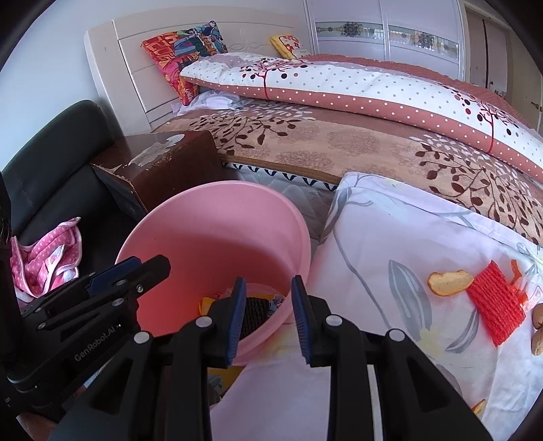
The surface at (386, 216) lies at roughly 22.5 cm from the camera.
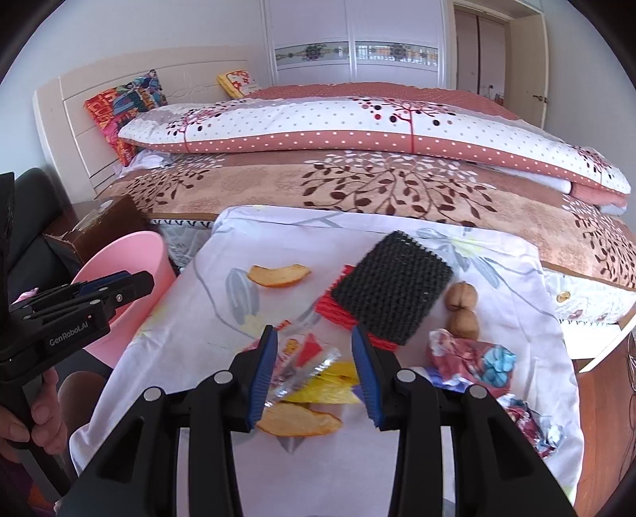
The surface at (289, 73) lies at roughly 192.6 cm from the camera.
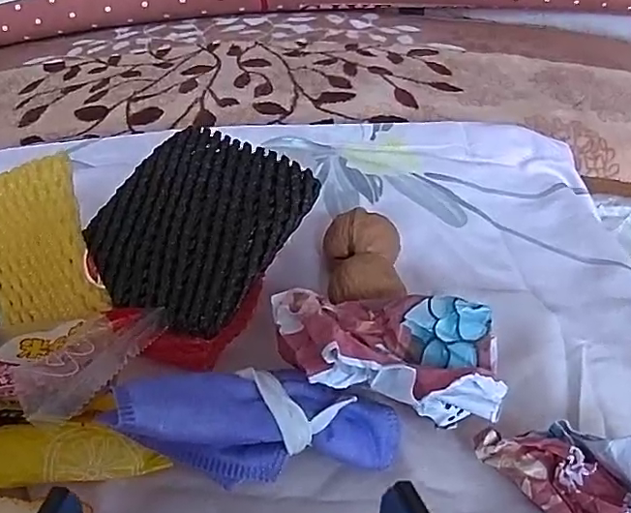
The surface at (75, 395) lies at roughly 15.9 cm from the camera.
